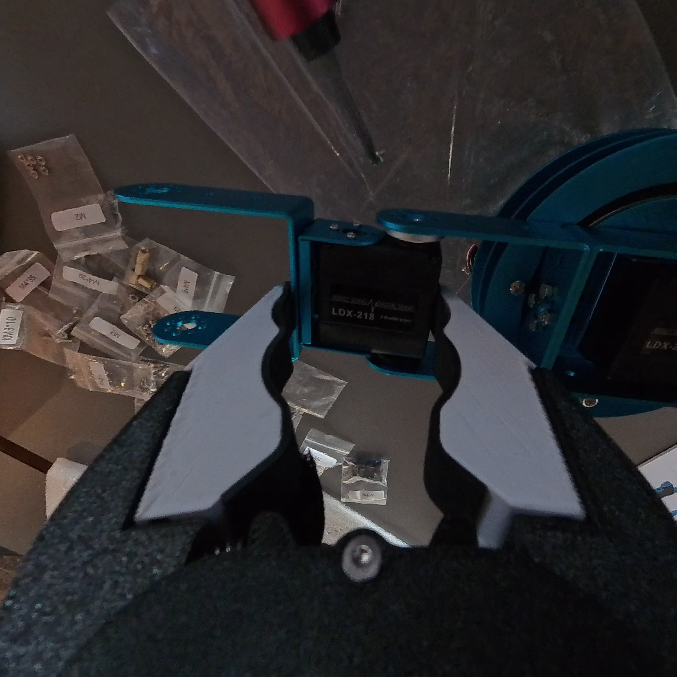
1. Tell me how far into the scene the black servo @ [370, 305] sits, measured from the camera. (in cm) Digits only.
12.4
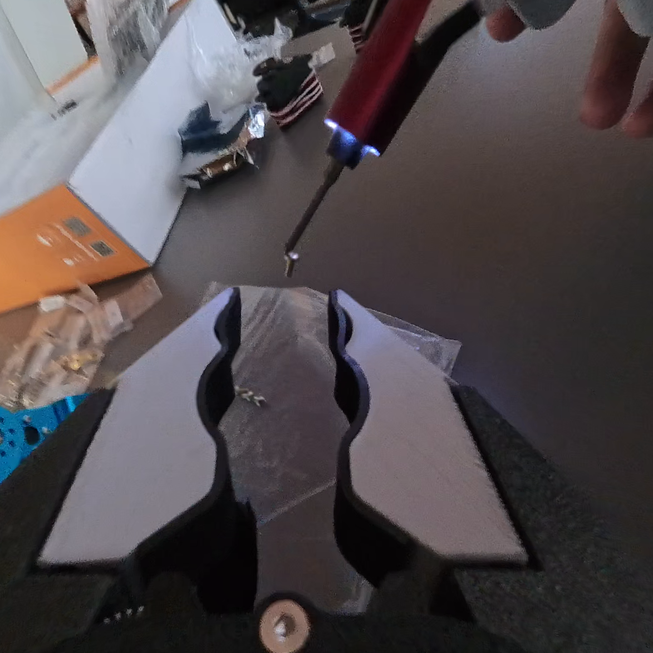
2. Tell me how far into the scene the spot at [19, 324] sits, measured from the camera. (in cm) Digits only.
41.4
